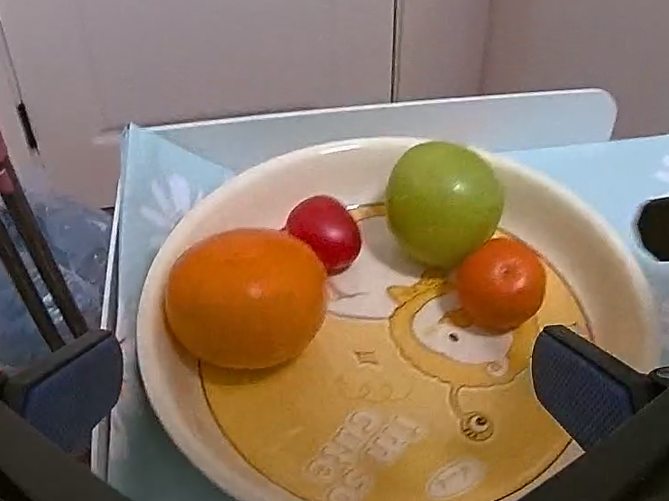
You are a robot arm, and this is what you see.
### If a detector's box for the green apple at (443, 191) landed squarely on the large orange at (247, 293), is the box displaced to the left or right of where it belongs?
Left.

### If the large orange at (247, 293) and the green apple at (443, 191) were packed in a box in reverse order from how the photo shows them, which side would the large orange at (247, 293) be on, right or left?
Right.

